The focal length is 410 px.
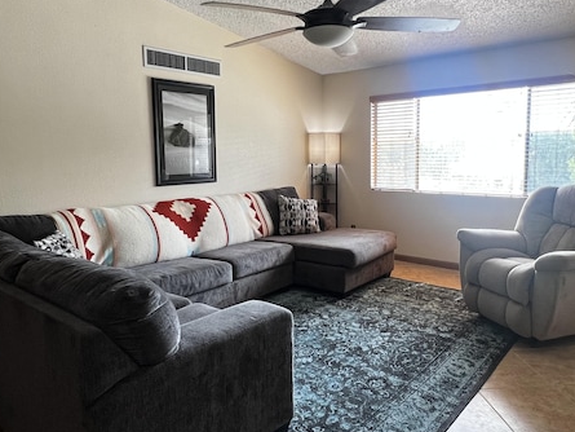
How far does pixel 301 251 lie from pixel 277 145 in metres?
1.61

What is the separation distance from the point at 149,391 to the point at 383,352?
166 cm

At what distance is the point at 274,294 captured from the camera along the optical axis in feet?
12.3

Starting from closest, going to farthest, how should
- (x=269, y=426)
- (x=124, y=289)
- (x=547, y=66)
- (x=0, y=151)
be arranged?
(x=124, y=289), (x=269, y=426), (x=0, y=151), (x=547, y=66)

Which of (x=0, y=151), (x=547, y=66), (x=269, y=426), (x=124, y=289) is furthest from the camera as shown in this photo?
(x=547, y=66)

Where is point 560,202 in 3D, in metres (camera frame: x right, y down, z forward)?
(2.17, -0.11, 3.15)

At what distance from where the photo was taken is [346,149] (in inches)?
207

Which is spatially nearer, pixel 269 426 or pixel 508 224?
pixel 269 426

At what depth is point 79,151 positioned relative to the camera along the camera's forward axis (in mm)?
3289

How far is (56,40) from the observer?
308cm

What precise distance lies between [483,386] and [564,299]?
0.83 meters

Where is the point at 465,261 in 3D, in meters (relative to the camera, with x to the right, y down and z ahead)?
(1.42, 0.36, 3.22)

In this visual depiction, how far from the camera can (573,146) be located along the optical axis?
3.59 metres

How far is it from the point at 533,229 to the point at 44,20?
13.2 ft

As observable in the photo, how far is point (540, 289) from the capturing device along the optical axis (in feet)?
8.30

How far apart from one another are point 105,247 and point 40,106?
1113 mm

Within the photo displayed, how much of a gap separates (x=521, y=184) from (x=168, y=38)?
3624mm

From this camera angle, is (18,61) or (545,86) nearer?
(18,61)

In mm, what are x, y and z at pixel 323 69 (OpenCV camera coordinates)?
(464, -1853, 5112)

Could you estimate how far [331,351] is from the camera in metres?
2.65

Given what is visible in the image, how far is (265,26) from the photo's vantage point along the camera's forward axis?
13.0 feet

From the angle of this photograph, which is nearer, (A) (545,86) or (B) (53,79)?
(B) (53,79)

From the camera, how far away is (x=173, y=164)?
3895mm
